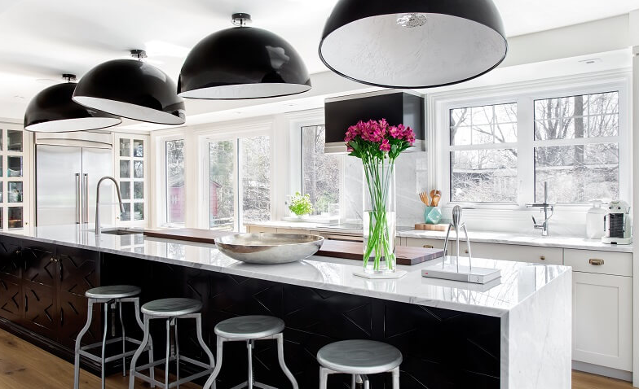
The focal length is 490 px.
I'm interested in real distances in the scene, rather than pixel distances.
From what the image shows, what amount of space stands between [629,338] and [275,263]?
7.82 feet

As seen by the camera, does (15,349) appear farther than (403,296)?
Yes

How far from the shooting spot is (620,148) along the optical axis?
12.2ft

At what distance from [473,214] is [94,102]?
325cm

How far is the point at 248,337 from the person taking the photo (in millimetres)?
2092

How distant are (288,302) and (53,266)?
222 centimetres

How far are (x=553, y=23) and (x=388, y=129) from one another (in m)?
2.07

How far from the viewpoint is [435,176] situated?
465 cm

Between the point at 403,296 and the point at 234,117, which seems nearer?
the point at 403,296

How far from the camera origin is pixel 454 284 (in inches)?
73.4

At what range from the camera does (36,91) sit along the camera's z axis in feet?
17.2

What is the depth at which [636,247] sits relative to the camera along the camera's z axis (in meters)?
3.05

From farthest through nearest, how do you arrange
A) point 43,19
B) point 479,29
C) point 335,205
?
point 335,205, point 43,19, point 479,29

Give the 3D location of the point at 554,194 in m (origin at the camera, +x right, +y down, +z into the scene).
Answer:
(1.96, 0.00, 4.05)

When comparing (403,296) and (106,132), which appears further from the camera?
(106,132)

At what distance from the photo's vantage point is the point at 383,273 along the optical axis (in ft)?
6.46

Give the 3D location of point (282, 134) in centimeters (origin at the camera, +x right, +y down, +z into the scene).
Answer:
(-44, -71, 572)

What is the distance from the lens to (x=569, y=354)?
2.15 m

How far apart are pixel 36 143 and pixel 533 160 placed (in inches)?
225

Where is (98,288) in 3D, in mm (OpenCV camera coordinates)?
(-1411, 600, 3098)

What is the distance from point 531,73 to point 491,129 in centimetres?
71

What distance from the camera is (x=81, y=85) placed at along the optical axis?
3.15 meters

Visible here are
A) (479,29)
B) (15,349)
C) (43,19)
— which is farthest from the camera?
(15,349)
